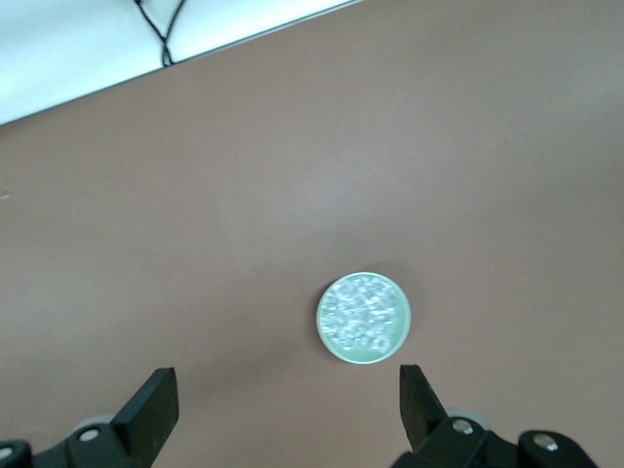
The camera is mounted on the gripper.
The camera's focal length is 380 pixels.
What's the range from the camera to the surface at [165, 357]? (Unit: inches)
Around 22.8 inches.

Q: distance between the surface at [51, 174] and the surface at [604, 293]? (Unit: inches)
It comes to 35.7 inches.

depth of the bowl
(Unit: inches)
About 22.0 inches.

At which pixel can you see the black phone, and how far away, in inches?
I don't see any black phone in this image.

